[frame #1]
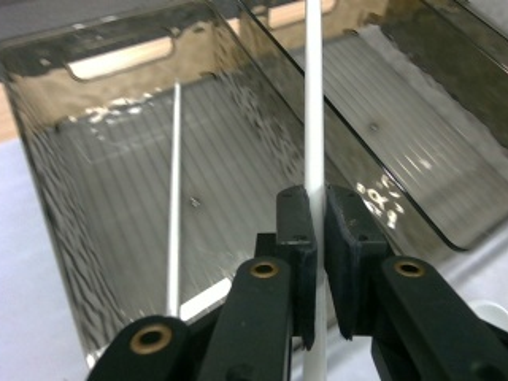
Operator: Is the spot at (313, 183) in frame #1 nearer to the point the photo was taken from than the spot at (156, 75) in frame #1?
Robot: Yep.
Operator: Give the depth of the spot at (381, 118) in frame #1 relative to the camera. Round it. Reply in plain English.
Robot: The distance from the camera to the spot at (381, 118) in frame #1 comes out to 0.32 metres.
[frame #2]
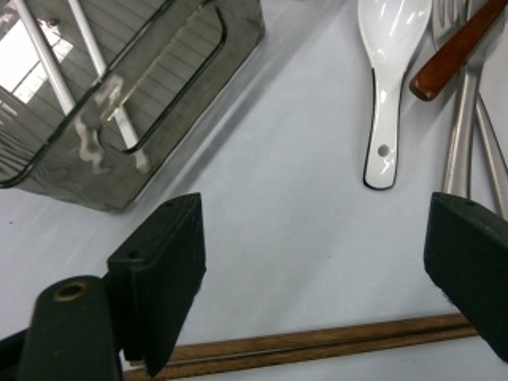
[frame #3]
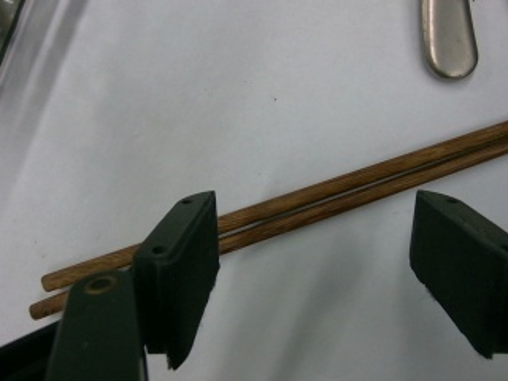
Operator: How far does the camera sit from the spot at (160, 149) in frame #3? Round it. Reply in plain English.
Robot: Seen from the camera, the spot at (160, 149) in frame #3 lies at a depth of 0.14 metres.
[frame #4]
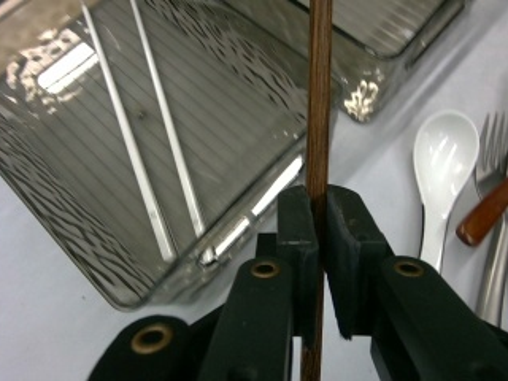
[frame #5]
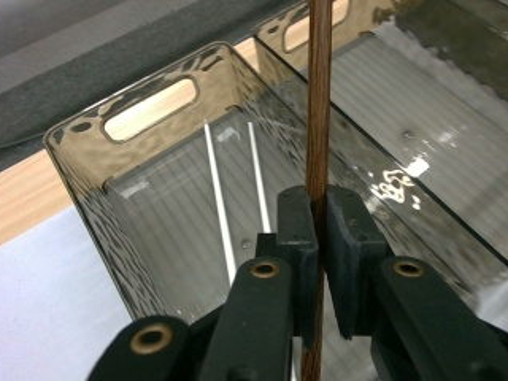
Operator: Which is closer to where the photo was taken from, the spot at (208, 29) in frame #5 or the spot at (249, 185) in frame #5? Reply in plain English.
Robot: Of the spot at (208, 29) in frame #5 and the spot at (249, 185) in frame #5, the shallower in depth is the spot at (249, 185) in frame #5.
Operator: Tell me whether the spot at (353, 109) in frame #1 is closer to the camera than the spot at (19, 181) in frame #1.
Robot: Nope.
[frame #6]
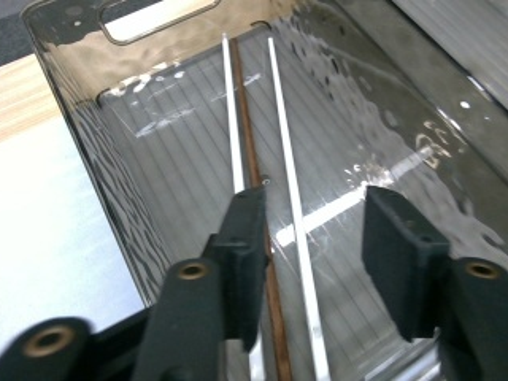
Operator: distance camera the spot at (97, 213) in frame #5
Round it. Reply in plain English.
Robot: By my estimate, the spot at (97, 213) in frame #5 is 0.26 metres from the camera.
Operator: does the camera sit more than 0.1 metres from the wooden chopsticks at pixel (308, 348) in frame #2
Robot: Yep.
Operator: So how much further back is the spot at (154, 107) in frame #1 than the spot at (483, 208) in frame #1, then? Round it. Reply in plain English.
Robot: The depth of the spot at (154, 107) in frame #1 minus the depth of the spot at (483, 208) in frame #1 comes out to 0.05 metres.
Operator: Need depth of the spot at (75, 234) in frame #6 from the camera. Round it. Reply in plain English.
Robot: By my estimate, the spot at (75, 234) in frame #6 is 0.23 metres from the camera.
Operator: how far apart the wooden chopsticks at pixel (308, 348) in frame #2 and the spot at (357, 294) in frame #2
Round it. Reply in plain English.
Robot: The wooden chopsticks at pixel (308, 348) in frame #2 and the spot at (357, 294) in frame #2 sit about 0.04 metres from each other.
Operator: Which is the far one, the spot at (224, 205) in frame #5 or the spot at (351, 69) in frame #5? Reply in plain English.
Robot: Between the spot at (224, 205) in frame #5 and the spot at (351, 69) in frame #5, the greater distance from the camera belongs to the spot at (351, 69) in frame #5.
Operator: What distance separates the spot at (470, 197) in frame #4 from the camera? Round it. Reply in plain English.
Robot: The spot at (470, 197) in frame #4 has a depth from the camera of 0.22 metres.
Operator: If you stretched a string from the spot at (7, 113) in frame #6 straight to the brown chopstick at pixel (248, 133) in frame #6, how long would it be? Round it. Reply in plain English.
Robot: The actual distance between the spot at (7, 113) in frame #6 and the brown chopstick at pixel (248, 133) in frame #6 is close to 0.20 metres.
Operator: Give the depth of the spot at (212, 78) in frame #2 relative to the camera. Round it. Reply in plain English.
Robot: The spot at (212, 78) in frame #2 sits 0.20 metres from the camera.
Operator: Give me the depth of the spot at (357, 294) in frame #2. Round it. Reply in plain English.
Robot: The depth of the spot at (357, 294) in frame #2 is 0.17 metres.
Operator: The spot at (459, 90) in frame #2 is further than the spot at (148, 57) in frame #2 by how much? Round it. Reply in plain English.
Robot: The spot at (459, 90) in frame #2 sits deeper in the scene than the spot at (148, 57) in frame #2, by 0.03 metres.
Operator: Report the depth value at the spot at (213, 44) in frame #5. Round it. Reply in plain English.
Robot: The camera depth at the spot at (213, 44) in frame #5 is 0.29 metres.
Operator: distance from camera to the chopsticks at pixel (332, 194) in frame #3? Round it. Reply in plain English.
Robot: From where the picture was taken, the chopsticks at pixel (332, 194) in frame #3 is about 0.13 metres away.
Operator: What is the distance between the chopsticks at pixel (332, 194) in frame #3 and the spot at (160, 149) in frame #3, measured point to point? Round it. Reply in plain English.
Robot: The distance of the chopsticks at pixel (332, 194) in frame #3 from the spot at (160, 149) in frame #3 is about 0.07 metres.
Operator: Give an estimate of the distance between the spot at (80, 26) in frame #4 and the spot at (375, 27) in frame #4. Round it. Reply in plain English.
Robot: Straight-line distance, the spot at (80, 26) in frame #4 to the spot at (375, 27) in frame #4: 0.25 metres.
